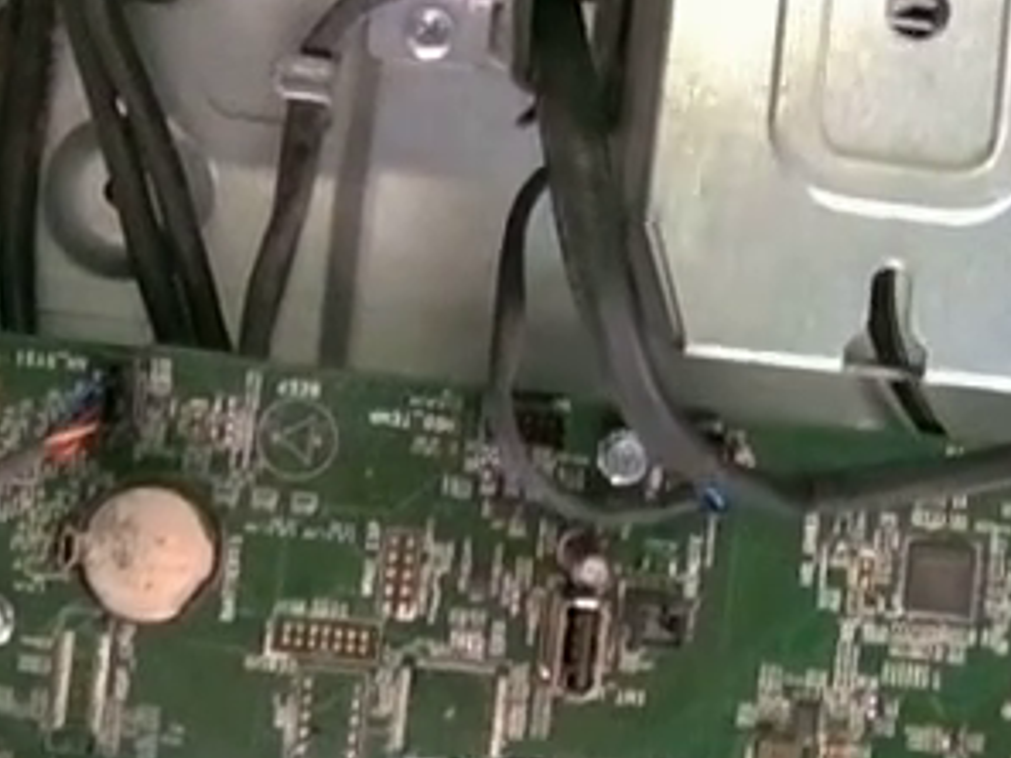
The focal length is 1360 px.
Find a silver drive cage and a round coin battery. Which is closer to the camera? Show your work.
Silver drive cage: pixel (906, 11), depth ≈ 13.2 cm
Round coin battery: pixel (145, 551), depth ≈ 20.2 cm
Compare the depths: 13.2 < 20.2
Answer: silver drive cage
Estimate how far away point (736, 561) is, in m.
0.210
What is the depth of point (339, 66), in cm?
22.6
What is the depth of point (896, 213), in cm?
13.0
